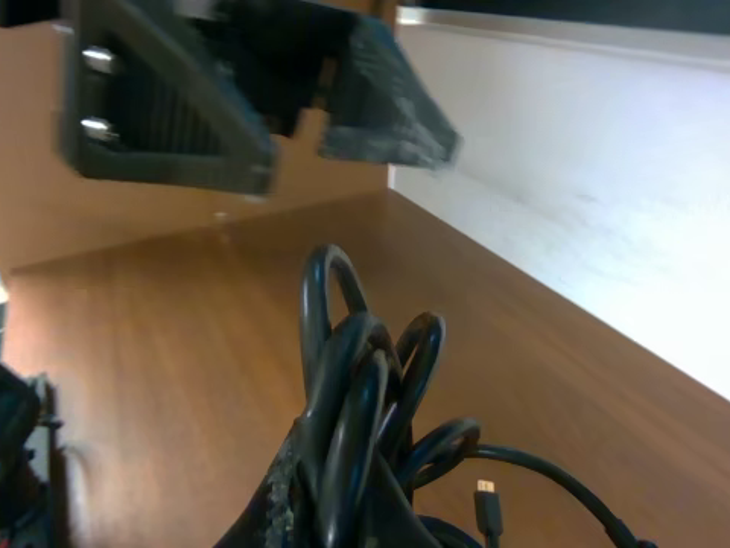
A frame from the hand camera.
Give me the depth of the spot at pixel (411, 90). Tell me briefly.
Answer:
About 20.5 cm.
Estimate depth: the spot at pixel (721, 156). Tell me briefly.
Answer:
I'd estimate 57.2 cm.
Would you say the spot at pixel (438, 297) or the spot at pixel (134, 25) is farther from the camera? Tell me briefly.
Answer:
It's the spot at pixel (438, 297).
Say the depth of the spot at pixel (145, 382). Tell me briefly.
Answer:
That's 62.2 cm.
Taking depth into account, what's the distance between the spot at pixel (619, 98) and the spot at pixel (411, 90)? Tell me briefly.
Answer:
About 57.3 cm.
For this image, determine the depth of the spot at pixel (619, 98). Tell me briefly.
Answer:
65.9 cm or so.
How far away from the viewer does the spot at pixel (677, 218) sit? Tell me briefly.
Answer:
Its depth is about 63.1 cm.
